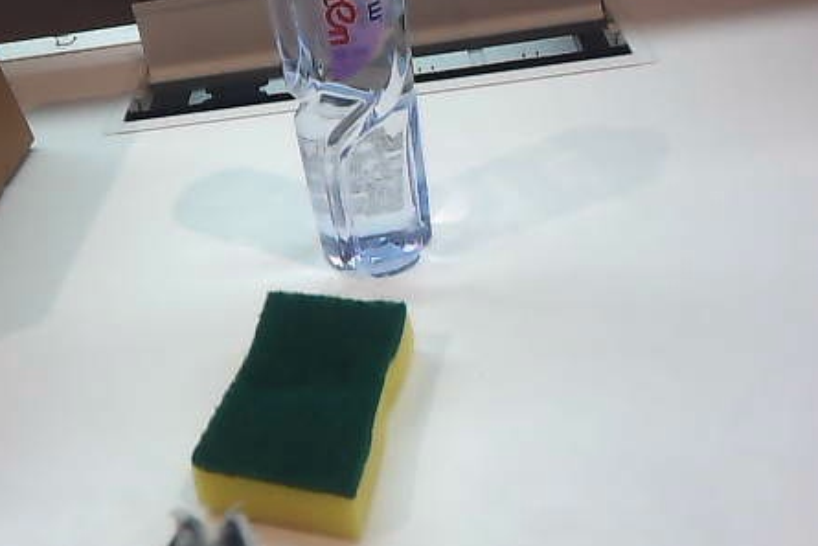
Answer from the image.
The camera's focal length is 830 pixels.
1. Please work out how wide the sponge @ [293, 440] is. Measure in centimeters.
6.9 cm.
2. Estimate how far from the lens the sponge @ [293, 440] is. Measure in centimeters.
33.8 cm.
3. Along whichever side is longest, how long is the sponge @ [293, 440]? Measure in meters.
0.104 m.
